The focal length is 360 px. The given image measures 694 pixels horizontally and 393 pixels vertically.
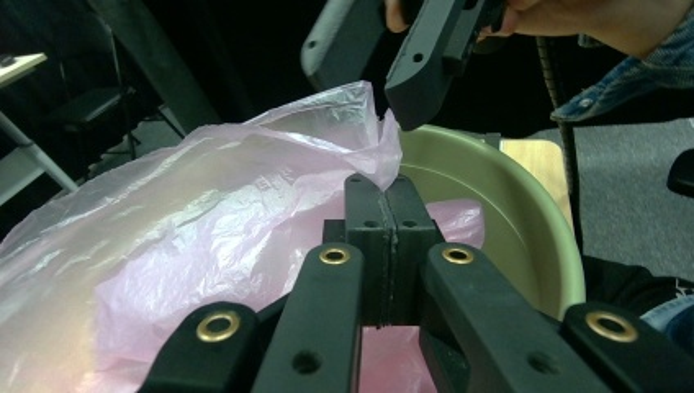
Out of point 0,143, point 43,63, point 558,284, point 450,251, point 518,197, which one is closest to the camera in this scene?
point 450,251

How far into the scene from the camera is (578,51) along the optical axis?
1056mm

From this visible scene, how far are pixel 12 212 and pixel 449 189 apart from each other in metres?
2.40

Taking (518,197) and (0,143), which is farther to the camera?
(0,143)

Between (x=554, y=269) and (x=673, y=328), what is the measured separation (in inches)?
10.99

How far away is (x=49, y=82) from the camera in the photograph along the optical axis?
1885 mm

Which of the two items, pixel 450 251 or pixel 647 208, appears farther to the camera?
pixel 647 208

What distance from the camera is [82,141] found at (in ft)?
6.66

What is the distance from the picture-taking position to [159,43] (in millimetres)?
1312

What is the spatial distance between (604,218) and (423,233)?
4.158 ft

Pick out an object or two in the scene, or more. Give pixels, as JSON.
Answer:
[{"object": "pink film", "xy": [203, 213]}]

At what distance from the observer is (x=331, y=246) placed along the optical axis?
7.9 centimetres

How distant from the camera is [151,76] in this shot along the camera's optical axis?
4.525 feet

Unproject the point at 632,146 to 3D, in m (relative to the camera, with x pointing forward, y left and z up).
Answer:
(1.259, -1.021, 0.180)

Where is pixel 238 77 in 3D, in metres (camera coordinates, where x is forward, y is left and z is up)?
(1.419, 0.436, 0.477)

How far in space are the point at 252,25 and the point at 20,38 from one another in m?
1.46

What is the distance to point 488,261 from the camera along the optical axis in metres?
0.07

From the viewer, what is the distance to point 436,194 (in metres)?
0.24
